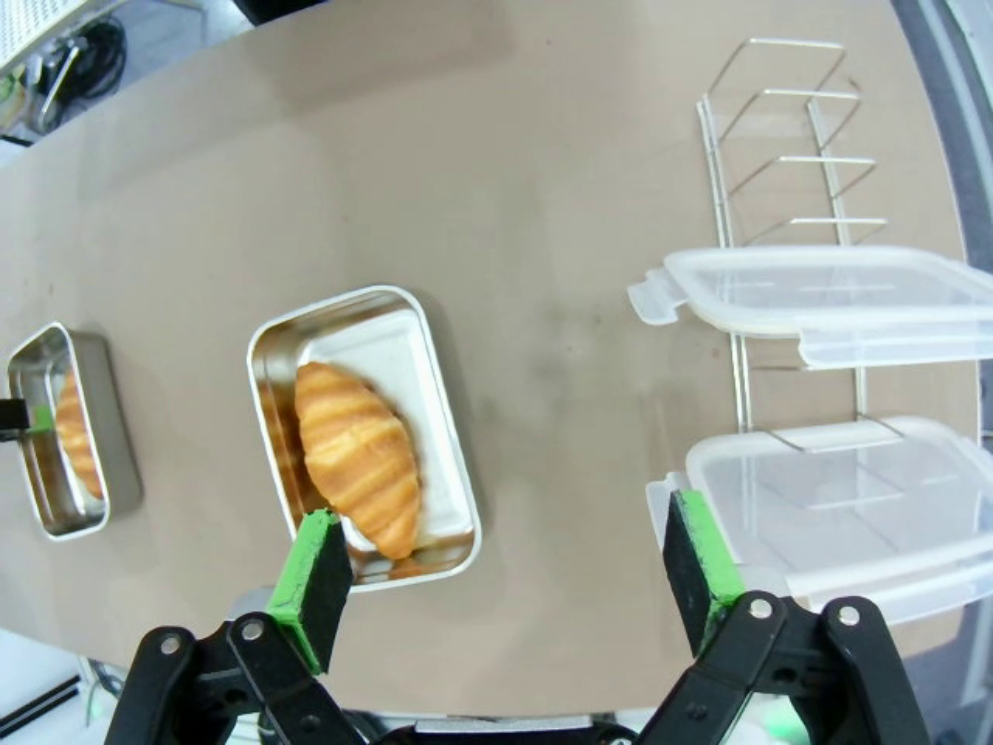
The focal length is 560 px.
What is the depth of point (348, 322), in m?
0.391
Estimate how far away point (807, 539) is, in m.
0.237
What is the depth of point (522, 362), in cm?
37.6
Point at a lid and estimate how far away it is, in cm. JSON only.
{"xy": [871, 508], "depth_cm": 24.7}
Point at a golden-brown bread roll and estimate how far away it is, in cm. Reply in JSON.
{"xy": [360, 461], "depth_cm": 34.6}
